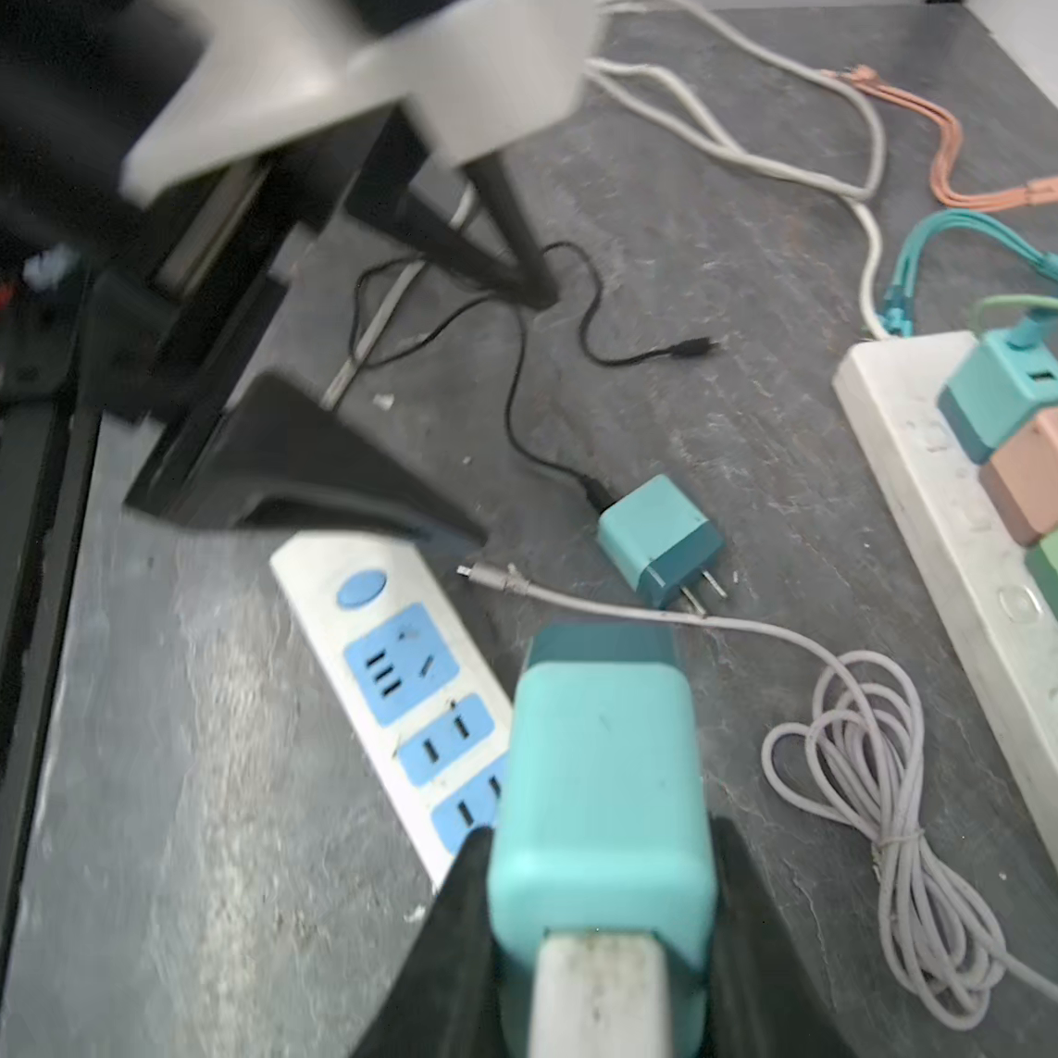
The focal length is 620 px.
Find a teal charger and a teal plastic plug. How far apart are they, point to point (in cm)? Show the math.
Teal charger: pixel (604, 832), depth ≈ 7.1 cm
Teal plastic plug: pixel (1005, 384), depth ≈ 27.5 cm
Gap in the image plane ≈ 19.9 cm
Depth gap = 27.5 - 7.1 = 20.4 cm
Straight-line distance = √(gap in the image plane² + depth gap²) = √(19.9² + 20.4²) = 28.5 cm
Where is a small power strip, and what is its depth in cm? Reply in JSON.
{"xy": [413, 681], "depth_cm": 23.4}
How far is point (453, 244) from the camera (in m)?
0.22
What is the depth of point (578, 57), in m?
0.09
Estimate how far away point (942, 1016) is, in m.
0.22
